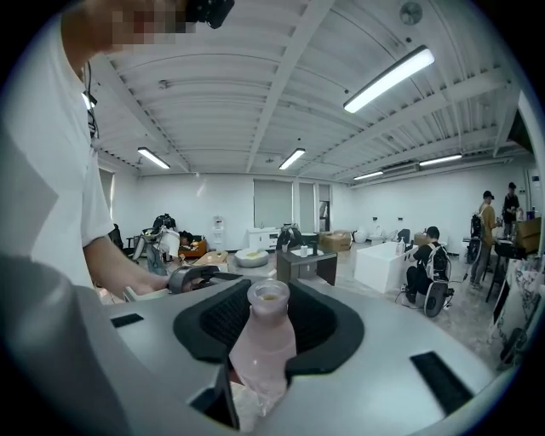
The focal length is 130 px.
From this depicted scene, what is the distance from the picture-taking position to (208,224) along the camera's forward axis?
4.00 m

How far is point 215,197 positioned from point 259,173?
1702mm

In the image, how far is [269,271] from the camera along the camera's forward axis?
112.60 inches

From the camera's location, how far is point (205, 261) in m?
2.04

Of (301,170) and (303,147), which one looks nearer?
(303,147)

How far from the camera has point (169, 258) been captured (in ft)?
9.72

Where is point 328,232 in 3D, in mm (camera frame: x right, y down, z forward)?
(2306, 622, 4821)

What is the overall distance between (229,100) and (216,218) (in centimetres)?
331.1

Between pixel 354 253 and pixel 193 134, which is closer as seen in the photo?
pixel 193 134

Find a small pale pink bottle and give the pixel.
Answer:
(261,344)

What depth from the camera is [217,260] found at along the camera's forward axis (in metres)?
2.21

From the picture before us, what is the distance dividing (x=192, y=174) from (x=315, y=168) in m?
4.36

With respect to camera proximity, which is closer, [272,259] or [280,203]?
[272,259]

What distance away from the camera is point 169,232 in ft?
5.42

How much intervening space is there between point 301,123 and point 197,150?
8.100 ft

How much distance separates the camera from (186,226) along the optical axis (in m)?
3.81

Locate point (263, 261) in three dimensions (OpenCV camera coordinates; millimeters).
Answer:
(-174, 1186, 3234)

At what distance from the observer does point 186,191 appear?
3.83 metres
